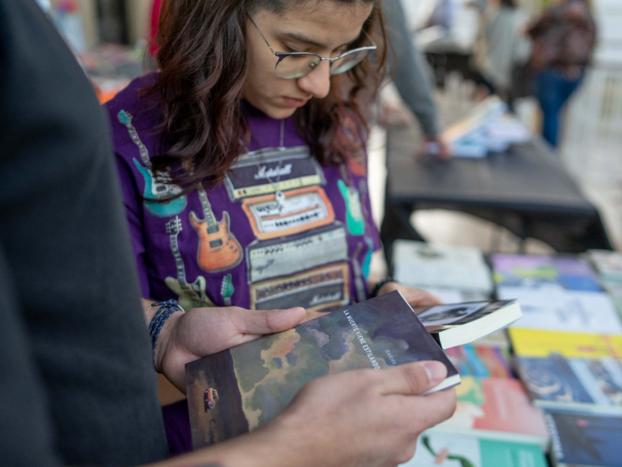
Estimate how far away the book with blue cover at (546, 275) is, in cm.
176.0
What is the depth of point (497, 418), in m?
1.13
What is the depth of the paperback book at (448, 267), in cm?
176.1
